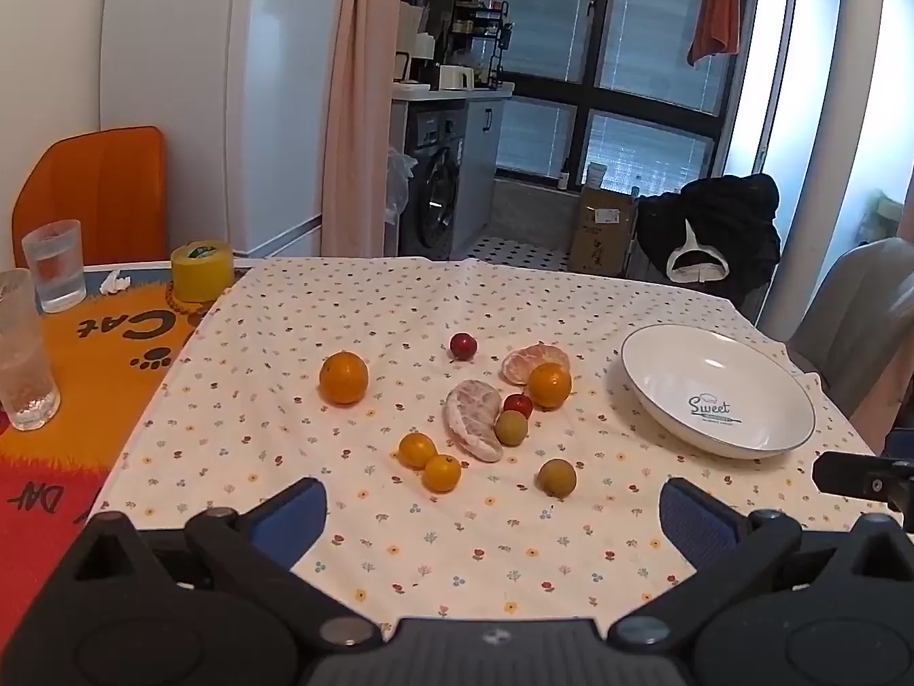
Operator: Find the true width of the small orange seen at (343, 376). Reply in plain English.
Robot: 1.6 inches, roughly.
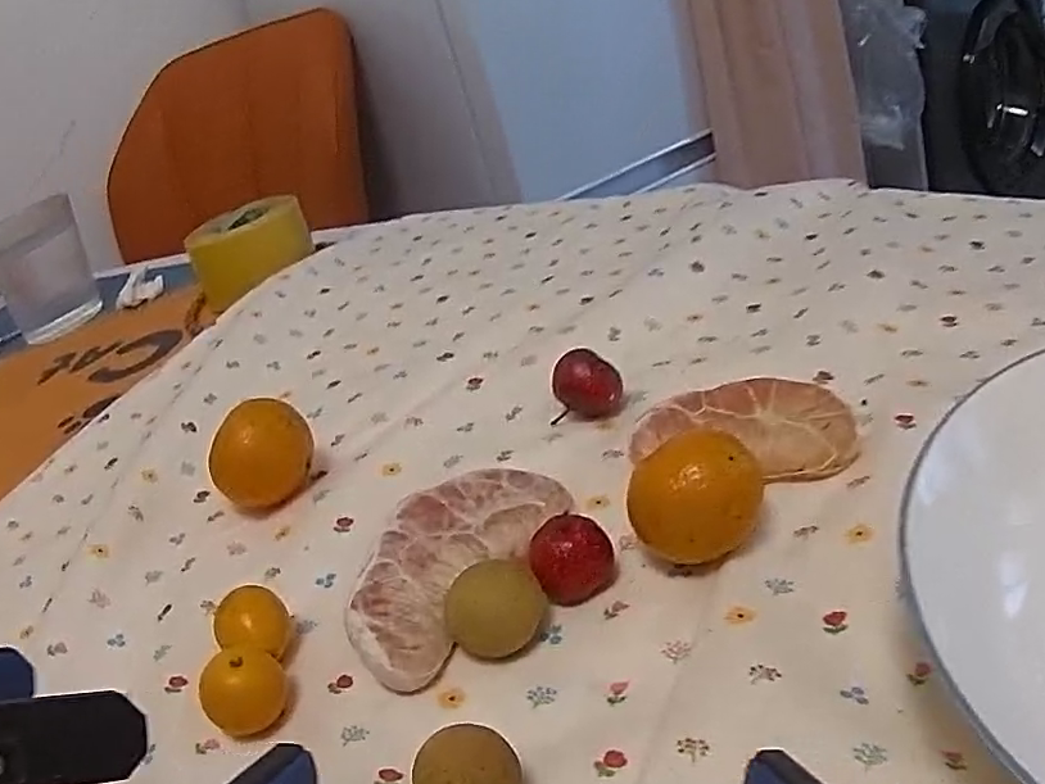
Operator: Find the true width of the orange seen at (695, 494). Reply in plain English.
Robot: 1.5 inches, roughly.
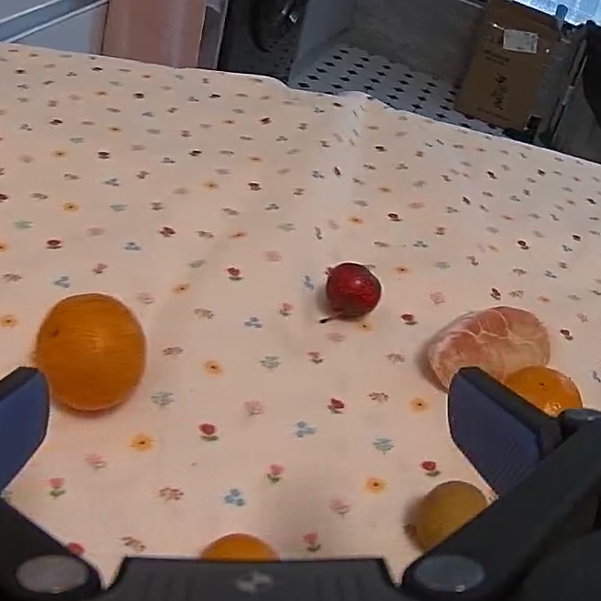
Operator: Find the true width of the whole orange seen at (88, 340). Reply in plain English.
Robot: 1.5 inches, roughly.
